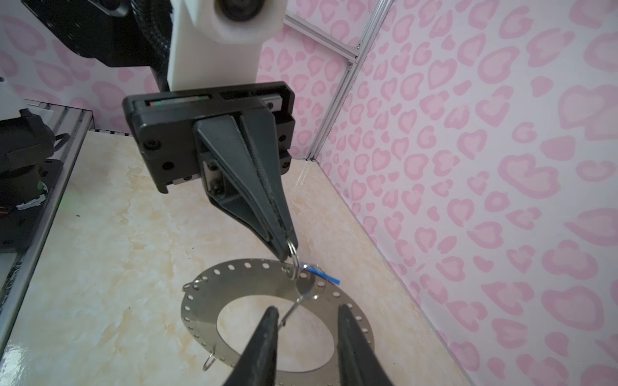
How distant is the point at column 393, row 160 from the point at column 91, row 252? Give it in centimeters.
They're about 72.2cm apart.
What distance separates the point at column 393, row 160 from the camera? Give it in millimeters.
Close to 674mm.
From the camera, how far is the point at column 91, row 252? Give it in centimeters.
Around 34.8cm.
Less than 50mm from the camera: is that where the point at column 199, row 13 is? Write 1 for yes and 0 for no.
0
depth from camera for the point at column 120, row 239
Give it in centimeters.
Around 38.0cm.
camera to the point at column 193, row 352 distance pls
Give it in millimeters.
It's 313mm away.
